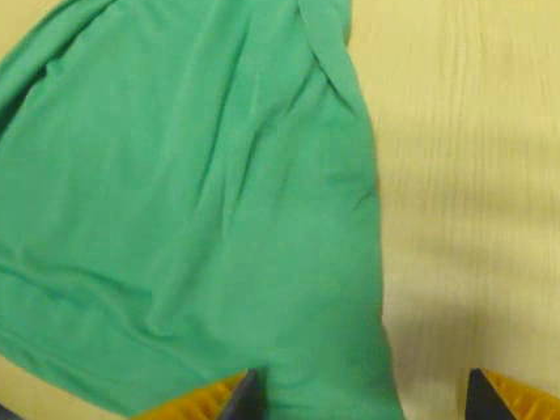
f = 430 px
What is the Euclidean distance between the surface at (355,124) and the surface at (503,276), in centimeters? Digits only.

9.9

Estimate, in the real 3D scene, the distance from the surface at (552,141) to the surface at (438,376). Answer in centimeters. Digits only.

12.8

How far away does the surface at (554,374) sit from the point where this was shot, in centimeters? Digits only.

12.6

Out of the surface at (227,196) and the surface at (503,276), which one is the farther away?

surface at (227,196)

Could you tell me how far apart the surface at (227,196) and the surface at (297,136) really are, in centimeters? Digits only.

4.4

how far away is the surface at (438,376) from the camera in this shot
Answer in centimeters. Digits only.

13.8

